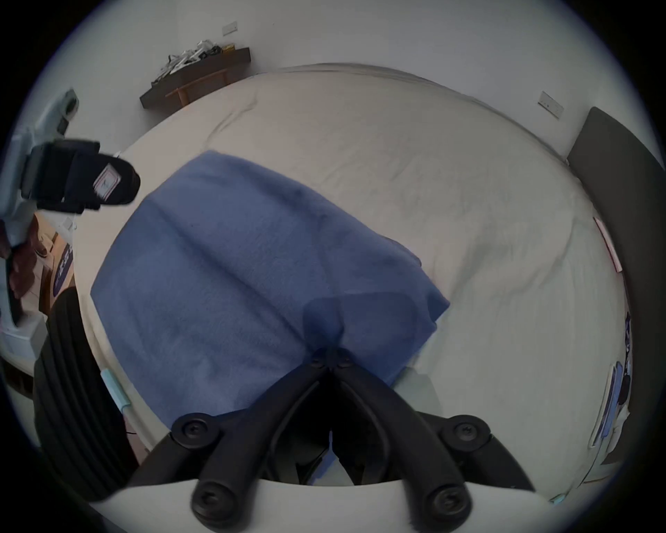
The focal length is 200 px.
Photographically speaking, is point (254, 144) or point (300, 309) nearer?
point (300, 309)

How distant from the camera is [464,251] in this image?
14.9cm

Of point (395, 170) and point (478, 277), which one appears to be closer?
point (478, 277)

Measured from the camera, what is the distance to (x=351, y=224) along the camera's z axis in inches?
5.81

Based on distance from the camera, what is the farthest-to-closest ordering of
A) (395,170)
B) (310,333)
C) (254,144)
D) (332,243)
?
(254,144) > (395,170) > (332,243) > (310,333)

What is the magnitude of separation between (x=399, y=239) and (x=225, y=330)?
0.150 metres

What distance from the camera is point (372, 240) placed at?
0.140m

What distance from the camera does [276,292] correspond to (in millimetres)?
134

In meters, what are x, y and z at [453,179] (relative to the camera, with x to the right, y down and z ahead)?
(0.149, -0.108, 0.198)

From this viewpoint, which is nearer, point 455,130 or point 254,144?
point 254,144

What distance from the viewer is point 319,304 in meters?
0.129

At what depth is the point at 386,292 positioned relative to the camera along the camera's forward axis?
12.9cm

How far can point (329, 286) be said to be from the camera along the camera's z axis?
13.4 centimetres

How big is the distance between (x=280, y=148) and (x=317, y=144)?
49 millimetres

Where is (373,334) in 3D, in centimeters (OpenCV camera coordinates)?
(2.5, 4.2, 11.7)

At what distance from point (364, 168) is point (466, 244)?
0.132 metres

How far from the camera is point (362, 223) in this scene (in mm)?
150

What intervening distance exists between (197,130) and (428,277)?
53.0cm

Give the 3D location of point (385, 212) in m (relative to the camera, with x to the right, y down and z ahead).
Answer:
(0.046, -0.048, 0.167)

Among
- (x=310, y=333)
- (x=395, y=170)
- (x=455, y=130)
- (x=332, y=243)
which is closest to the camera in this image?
(x=310, y=333)

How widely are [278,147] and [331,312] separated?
22.6cm

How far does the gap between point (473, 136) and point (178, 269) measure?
0.540 m

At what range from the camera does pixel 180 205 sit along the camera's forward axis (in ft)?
0.567
